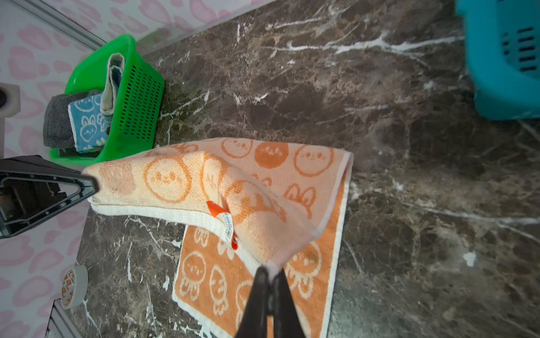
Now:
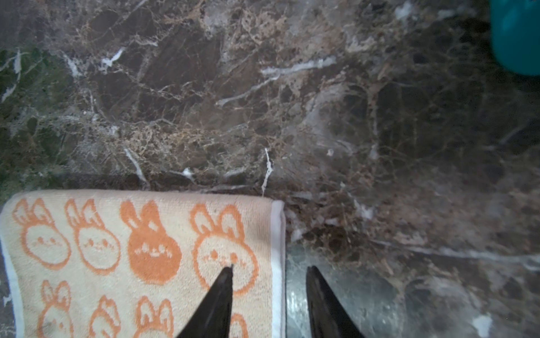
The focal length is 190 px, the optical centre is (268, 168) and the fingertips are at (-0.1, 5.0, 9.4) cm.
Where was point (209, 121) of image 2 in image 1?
[311, 132]
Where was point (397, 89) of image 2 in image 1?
[422, 122]
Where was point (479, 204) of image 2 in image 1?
[469, 186]
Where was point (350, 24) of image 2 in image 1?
[397, 89]
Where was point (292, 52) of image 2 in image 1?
[363, 100]
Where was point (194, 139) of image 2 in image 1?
[301, 140]
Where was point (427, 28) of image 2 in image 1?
[441, 94]
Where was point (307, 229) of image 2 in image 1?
[362, 193]
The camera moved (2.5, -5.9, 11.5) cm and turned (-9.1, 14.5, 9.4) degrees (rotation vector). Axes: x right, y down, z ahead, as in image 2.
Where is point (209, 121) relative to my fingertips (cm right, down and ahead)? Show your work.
In image 1: (311, 132)
Lens distortion: small
With the camera's turn undone = (311, 132) rotated by (9.1, -14.5, -9.4) degrees = (254, 98)
Parallax in x = 254 - 209 = 45 px
Pixels from centre = 254 - 268 = -14 px
Depth = (focal length * move right - pixels from centre * move ahead) / parallax = (190 * 2.5 - (-14) * 11.5) / 45 = (475 - (-161)) / 45 = 636 / 45 = 14.1 cm
Right of the camera: about -4.4 cm
Down from the camera: about -3.3 cm
Offset = (right, down, depth) - fingertips = (-4.4, -3.3, 14.1) - (-0.1, 5.0, 9.4) = (-4.3, -8.3, 4.7) cm
If I closed now, would that point be between the fingertips? no
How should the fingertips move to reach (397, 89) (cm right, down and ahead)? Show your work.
In image 1: (422, 122)
Lens distortion: small
With the camera's turn undone = (422, 122) rotated by (9.1, -14.5, -9.4) degrees = (350, 79)
Parallax in x = 350 - 397 = -47 px
Pixels from centre = 350 - 268 = 82 px
Depth = (focal length * move right - pixels from centre * move ahead) / parallax = (190 * 2.5 - 82 * 11.5) / (-47) = (475 - 943) / (-47) = -468 / (-47) = 10.0 cm
Right of the camera: about 6.8 cm
Down from the camera: about -3.9 cm
Offset = (right, down, depth) - fingertips = (6.8, -3.9, 10.0) - (-0.1, 5.0, 9.4) = (6.9, -8.9, 0.6) cm
If I closed now, would that point be between the fingertips? no
